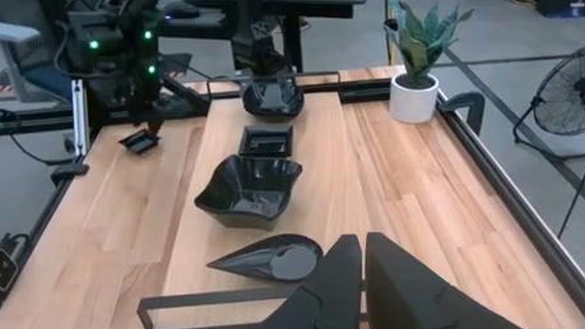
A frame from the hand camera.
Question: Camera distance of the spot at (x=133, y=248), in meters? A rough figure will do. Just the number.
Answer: 0.62

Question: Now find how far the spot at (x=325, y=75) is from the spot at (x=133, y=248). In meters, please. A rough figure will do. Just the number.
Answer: 0.63

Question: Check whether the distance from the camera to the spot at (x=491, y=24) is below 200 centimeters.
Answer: Nope.

